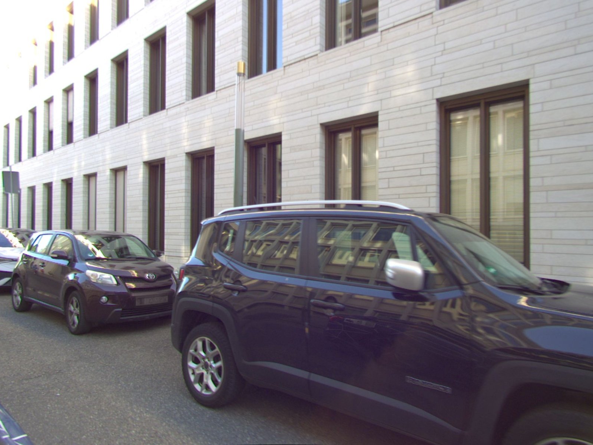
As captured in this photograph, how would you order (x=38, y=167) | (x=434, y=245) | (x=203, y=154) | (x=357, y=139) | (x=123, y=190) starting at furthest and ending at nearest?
(x=38, y=167)
(x=123, y=190)
(x=203, y=154)
(x=357, y=139)
(x=434, y=245)

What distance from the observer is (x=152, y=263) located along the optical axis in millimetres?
5869

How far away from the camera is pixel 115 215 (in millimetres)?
13782

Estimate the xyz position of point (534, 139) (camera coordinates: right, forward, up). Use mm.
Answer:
(3468, 5528, 1179)

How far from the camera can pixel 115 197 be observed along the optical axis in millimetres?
13799

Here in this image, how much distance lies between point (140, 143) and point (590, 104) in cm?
1176

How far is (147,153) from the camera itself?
1206 centimetres

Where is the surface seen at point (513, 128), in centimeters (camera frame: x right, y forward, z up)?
(348, 609, 148)

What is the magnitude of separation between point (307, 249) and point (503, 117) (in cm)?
514

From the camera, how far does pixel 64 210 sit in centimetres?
1676

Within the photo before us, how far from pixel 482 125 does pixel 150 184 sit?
1008 cm

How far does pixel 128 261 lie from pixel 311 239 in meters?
4.36

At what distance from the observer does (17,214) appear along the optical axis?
834 inches

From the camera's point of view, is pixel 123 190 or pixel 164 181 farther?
pixel 123 190

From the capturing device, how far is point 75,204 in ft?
51.2

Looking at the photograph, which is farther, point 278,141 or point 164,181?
point 164,181

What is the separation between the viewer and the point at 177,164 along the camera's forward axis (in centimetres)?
1096

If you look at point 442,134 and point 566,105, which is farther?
point 442,134

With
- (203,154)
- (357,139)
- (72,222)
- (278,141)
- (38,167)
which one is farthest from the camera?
(38,167)

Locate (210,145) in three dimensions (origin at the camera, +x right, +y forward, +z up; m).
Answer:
(-2.35, 10.03, 2.04)

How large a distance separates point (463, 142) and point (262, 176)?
16.4 feet

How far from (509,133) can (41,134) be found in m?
20.8

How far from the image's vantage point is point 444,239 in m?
2.14
